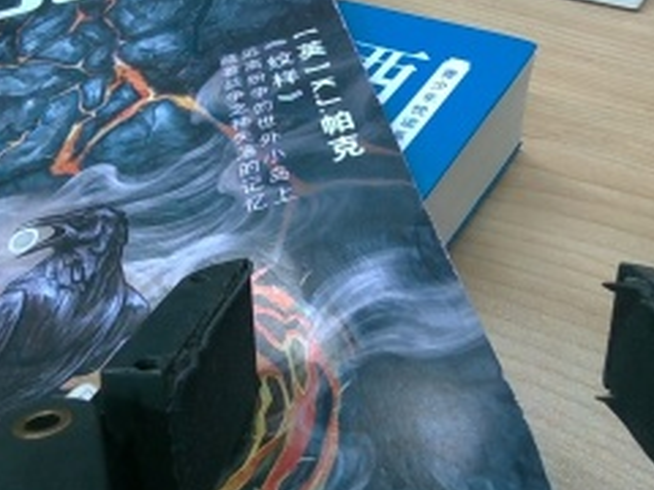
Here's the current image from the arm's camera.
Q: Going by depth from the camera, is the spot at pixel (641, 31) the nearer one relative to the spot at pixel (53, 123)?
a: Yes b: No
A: b
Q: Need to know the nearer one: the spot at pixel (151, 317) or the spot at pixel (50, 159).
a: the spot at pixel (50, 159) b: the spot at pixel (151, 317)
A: b
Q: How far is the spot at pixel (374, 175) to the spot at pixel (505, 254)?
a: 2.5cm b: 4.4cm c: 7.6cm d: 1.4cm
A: c
